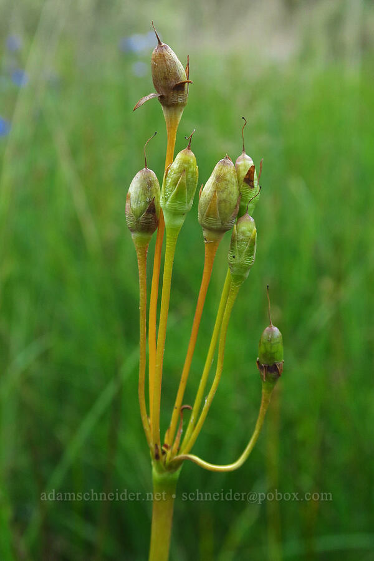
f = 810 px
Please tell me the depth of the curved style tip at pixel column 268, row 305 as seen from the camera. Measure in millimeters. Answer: 122
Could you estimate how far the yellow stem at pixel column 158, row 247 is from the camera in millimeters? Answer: 115
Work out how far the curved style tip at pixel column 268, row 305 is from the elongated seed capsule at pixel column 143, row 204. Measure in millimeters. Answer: 24
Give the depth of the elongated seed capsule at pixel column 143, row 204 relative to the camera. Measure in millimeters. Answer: 115
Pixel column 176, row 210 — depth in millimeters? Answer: 114
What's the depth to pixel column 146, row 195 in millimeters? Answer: 115
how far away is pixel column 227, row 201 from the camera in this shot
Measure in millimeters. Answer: 111
